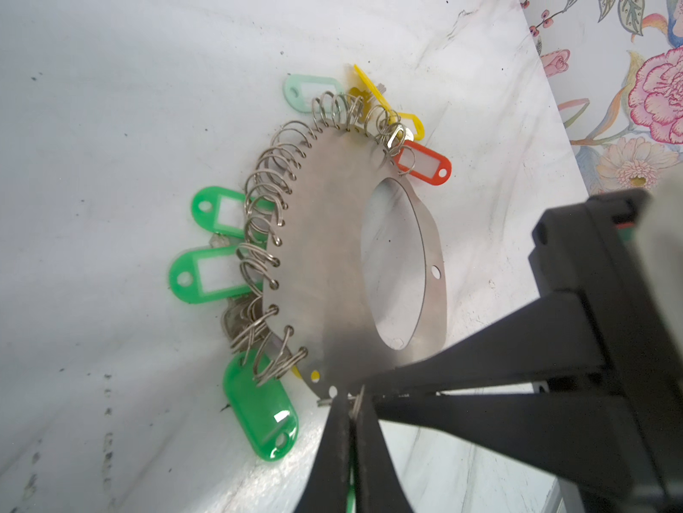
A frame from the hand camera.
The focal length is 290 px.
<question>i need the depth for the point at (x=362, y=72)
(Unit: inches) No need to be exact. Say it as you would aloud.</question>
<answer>nine inches</answer>
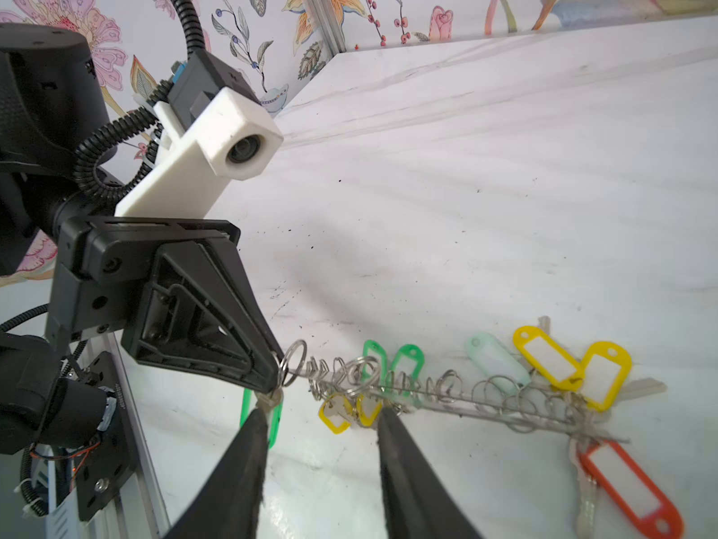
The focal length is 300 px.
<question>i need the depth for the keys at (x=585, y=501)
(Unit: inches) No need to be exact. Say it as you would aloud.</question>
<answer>eight inches</answer>
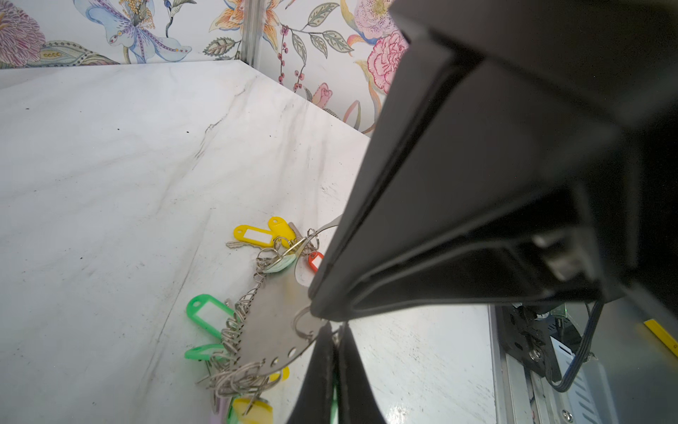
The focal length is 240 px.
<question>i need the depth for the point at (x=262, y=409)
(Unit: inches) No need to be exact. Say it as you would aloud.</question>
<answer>seven inches</answer>
